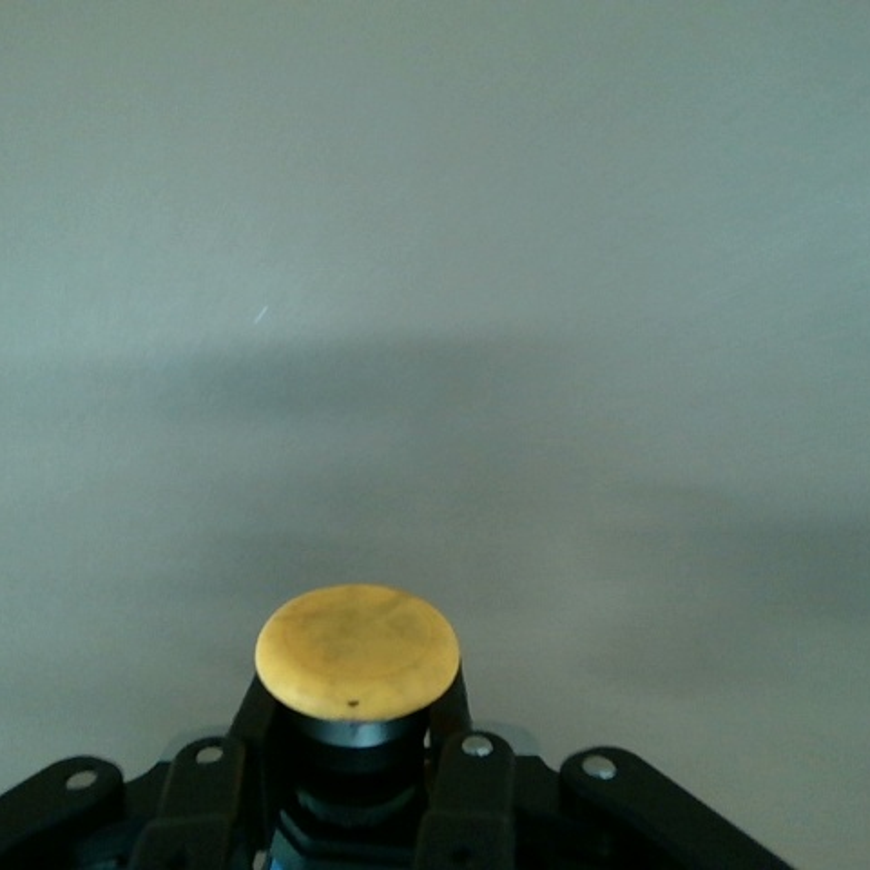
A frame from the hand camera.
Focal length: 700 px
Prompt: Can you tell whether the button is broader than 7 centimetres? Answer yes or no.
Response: No.

